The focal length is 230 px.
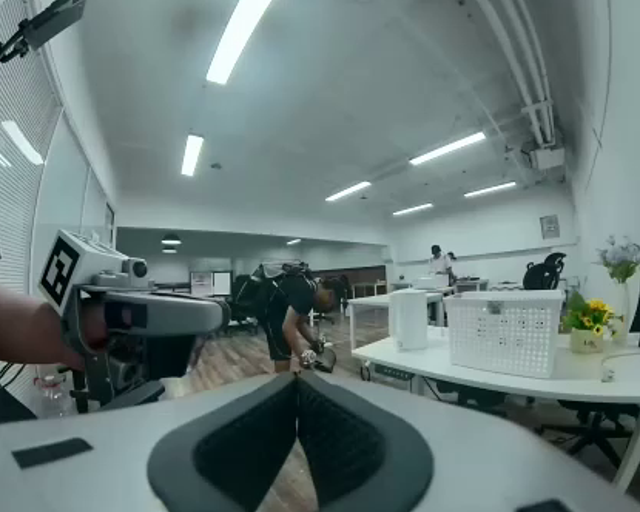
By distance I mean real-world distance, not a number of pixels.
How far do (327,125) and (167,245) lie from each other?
4567 millimetres

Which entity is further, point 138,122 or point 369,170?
point 369,170

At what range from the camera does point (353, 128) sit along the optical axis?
13.067 ft

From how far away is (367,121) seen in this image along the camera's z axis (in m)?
3.773

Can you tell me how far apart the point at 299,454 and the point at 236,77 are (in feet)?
13.170

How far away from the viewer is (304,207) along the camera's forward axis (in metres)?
6.266

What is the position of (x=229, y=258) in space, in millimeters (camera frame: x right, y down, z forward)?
(-2341, 59, 5749)

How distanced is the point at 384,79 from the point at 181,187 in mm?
4458

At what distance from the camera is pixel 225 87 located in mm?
2711

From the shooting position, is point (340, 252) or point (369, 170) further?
point (340, 252)

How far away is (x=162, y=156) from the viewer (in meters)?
3.981

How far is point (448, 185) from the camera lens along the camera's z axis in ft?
19.756

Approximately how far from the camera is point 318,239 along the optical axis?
21.432ft

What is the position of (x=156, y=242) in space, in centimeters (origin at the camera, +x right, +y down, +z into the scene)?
(-397.6, -33.2, 492.4)

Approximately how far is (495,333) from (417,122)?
4294 mm

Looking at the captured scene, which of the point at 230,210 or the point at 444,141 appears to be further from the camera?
the point at 230,210

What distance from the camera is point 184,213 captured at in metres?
4.592

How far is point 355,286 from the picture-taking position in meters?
6.650

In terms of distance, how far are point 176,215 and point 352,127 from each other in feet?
13.145

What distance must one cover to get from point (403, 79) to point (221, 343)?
496.0 cm

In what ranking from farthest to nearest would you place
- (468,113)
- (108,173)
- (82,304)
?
1. (468,113)
2. (108,173)
3. (82,304)

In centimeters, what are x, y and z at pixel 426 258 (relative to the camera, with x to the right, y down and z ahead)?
(320.2, 6.5, 681.1)

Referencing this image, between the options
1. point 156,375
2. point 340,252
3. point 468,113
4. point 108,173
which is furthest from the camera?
point 340,252
